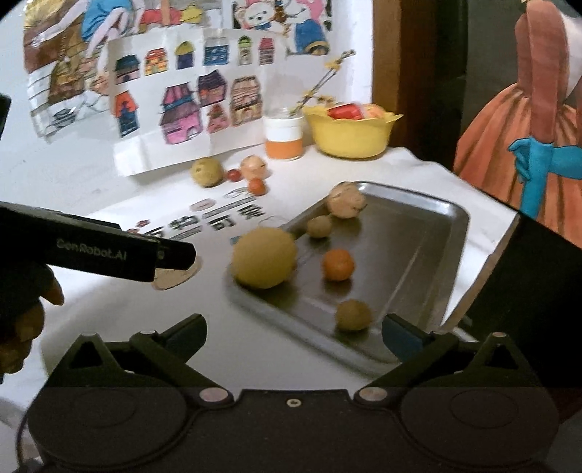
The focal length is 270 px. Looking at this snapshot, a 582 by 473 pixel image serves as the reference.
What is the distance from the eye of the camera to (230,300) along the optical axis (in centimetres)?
25.2

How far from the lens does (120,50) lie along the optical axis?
285mm

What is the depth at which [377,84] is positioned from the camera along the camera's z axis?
0.566 meters

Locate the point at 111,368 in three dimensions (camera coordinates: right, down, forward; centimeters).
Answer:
(-5.0, 3.2, 5.7)

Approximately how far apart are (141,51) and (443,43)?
0.757 m

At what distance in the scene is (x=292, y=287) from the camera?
0.266 metres

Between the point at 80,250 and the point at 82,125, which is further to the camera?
the point at 82,125

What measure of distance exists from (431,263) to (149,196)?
46.2cm

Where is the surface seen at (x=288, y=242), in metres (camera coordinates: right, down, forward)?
(-0.005, -0.008, 0.246)

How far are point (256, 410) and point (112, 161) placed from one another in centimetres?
50.1

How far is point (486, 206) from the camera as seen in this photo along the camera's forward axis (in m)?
0.405

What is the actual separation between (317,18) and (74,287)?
2.309ft

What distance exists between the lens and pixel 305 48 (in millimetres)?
491

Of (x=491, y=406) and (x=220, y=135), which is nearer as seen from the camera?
(x=491, y=406)

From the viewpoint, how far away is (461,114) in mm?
599

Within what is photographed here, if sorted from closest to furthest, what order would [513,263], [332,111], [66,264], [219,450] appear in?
[219,450]
[66,264]
[332,111]
[513,263]

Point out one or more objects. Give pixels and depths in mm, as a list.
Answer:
- small yellow-green fruit (353, 315): 207 mm

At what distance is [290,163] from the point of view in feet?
1.770
